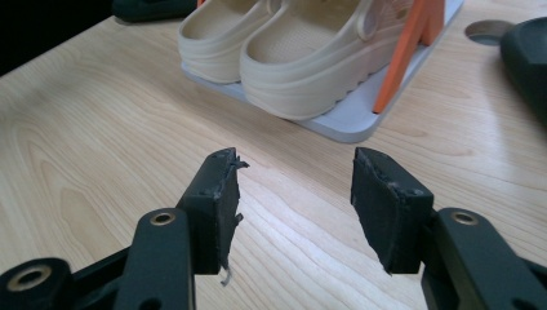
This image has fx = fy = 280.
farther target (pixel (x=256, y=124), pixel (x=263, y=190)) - pixel (x=256, y=124)
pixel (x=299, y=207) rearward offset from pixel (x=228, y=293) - 2.8 centimeters
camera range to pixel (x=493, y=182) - 18.8 centimeters
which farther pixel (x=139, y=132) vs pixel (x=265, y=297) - pixel (x=139, y=132)
